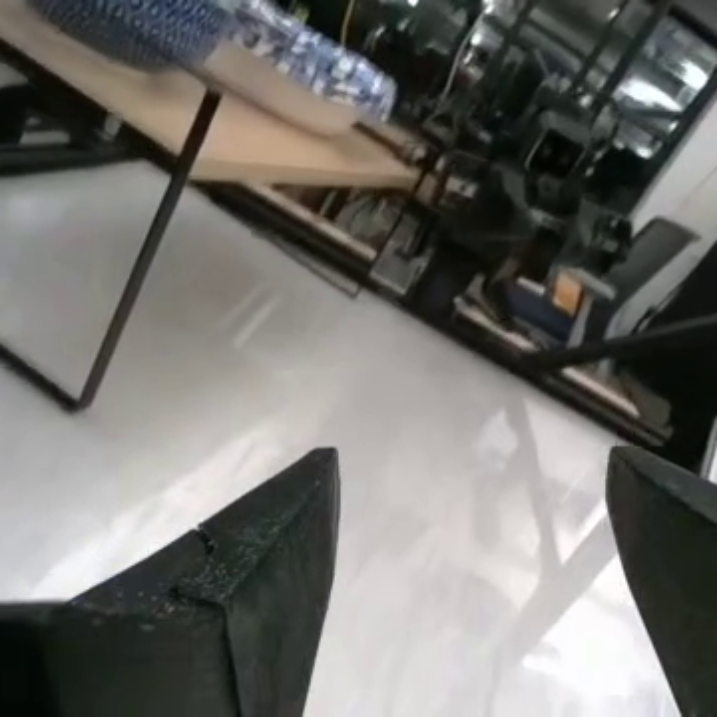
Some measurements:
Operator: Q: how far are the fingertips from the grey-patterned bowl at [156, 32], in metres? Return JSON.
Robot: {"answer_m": 0.321}
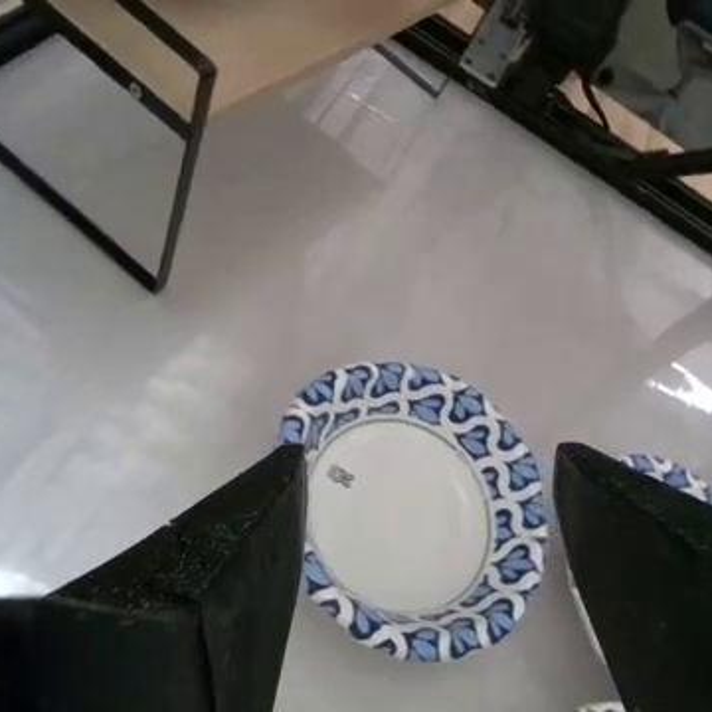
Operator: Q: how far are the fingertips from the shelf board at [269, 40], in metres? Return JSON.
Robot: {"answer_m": 0.344}
